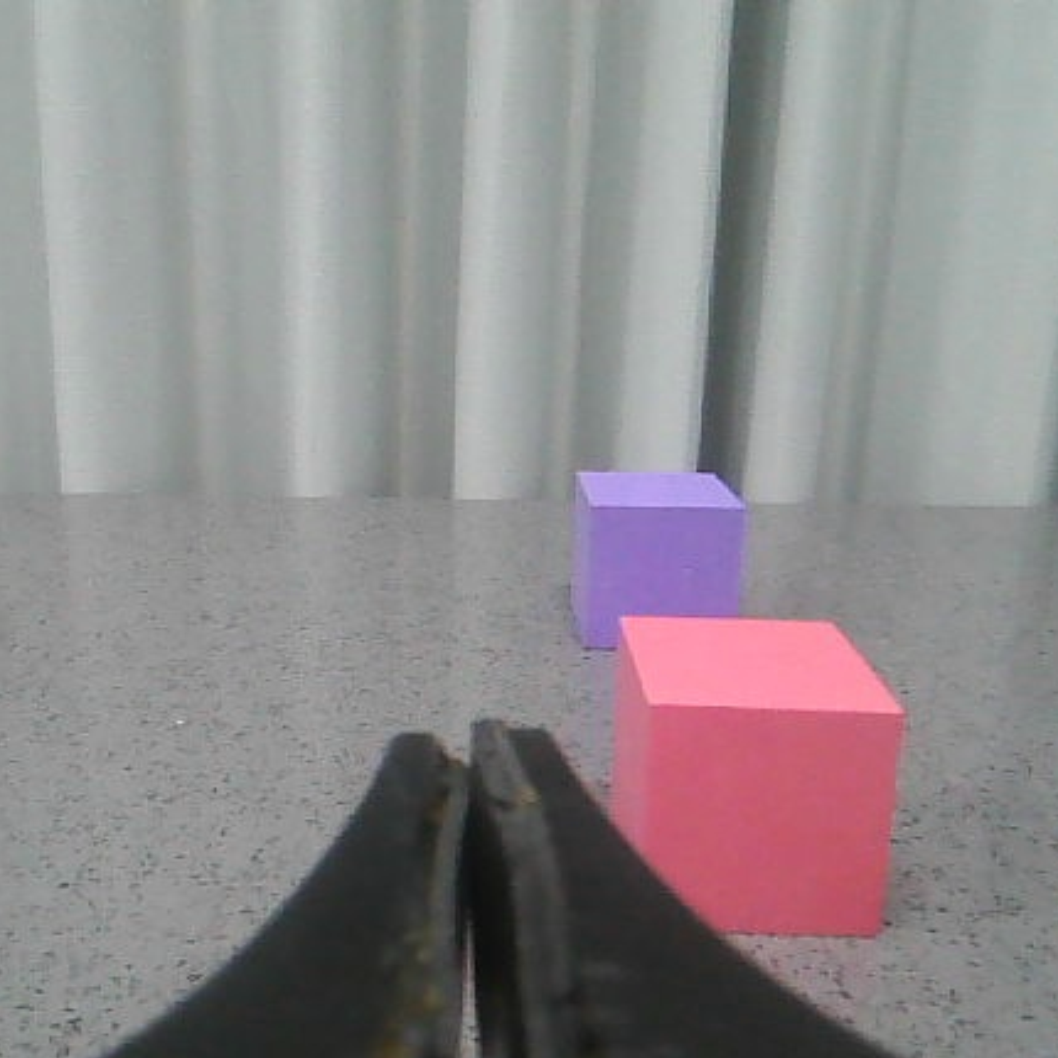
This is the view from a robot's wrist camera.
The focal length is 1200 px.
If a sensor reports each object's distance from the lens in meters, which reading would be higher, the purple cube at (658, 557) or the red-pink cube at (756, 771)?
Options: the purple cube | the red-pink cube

the purple cube

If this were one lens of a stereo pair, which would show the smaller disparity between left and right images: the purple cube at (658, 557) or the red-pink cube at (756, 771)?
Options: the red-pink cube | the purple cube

the purple cube

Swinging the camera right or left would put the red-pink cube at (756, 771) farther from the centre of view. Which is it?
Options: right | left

left

